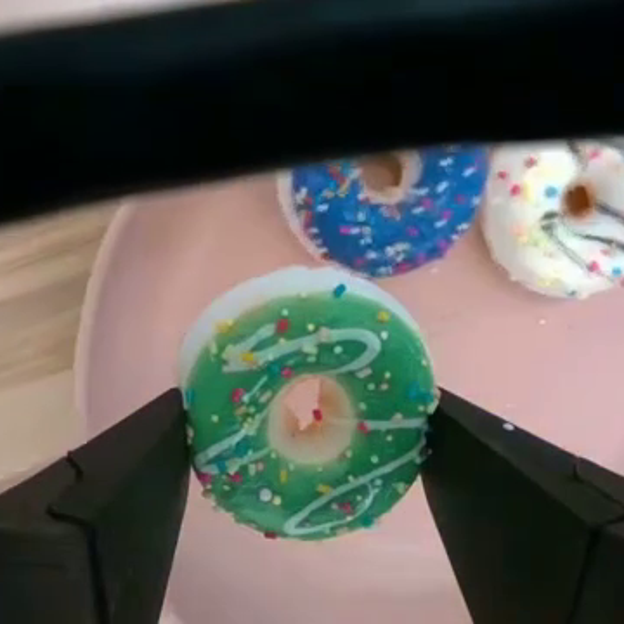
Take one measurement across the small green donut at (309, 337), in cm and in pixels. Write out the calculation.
Physical size ≈ 5.0 cm
Edge pixels: (286, 269), (333, 535)
Size in the image = √((333 − 286)² + (535 − 269)²) = 270 px
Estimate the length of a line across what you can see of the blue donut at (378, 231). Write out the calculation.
Physical size ≈ 5.0 cm
Edge pixels: (293, 227), (477, 203)
Size in the image = √((477 − 293)² + (227 − 203)²) = 186 px
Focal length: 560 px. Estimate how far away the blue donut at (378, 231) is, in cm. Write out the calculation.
Depth = focal length × physical size ÷ size in the image = 560 × 5.0 ÷ 186 = 15.1 cm
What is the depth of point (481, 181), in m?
0.149
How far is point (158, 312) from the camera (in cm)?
15.6
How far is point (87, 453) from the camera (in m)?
0.076
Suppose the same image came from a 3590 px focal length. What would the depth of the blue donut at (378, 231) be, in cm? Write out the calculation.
Depth = focal length × physical size ÷ size in the image = 3590 × 5.0 ÷ 186 = 96.5 cm
